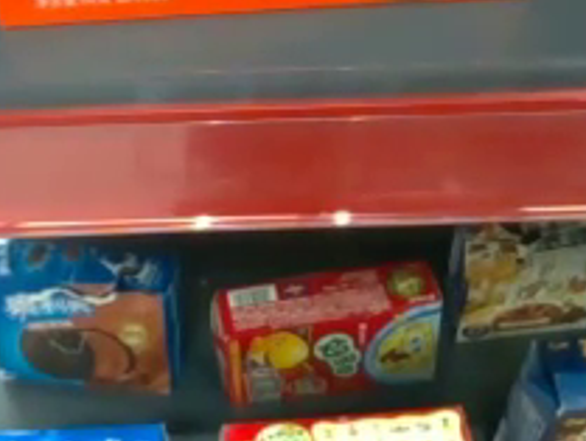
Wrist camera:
lens-to-point [51, 51] distance: 26.4 cm.
depth of point [133, 296]: 54.9 cm.
depth of point [508, 29]: 27.0 cm.
d(point [51, 51], point [133, 296]): 30.1 cm.
